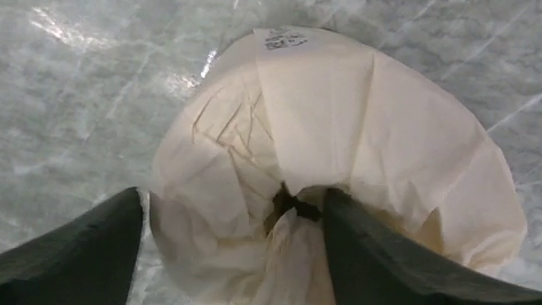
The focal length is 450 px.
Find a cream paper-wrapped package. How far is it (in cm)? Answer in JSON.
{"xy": [300, 107], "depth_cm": 13.0}
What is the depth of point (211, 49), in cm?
23.9
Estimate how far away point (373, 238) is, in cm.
9.9
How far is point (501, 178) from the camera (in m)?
0.133
